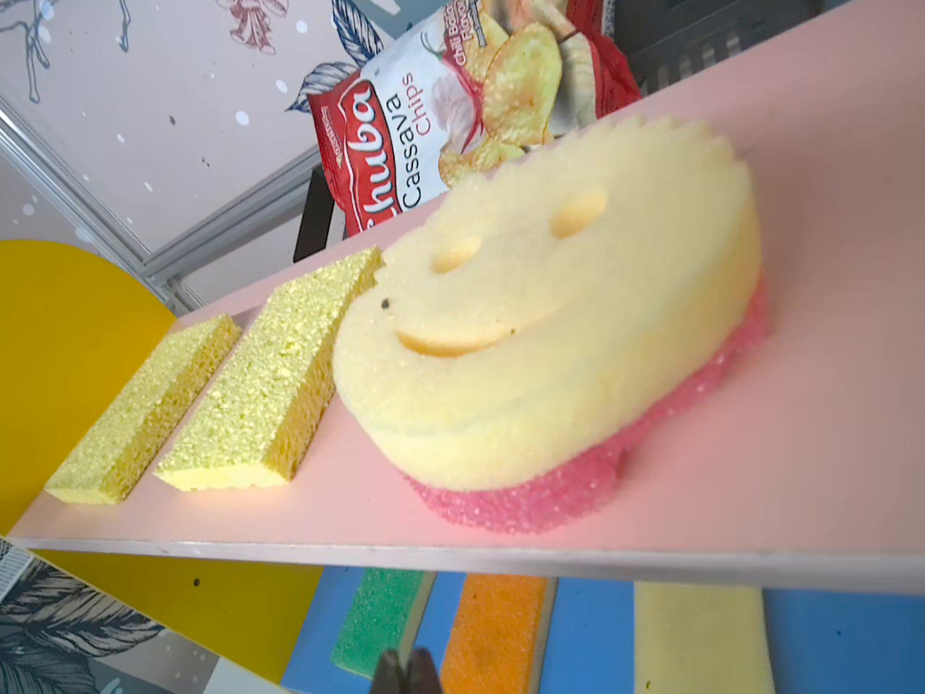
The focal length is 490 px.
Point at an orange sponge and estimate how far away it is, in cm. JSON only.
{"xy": [493, 659], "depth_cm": 35.0}
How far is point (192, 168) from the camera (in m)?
0.642
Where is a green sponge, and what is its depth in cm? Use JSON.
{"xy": [390, 597], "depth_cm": 43.4}
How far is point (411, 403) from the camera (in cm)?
10.0
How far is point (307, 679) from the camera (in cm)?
45.6
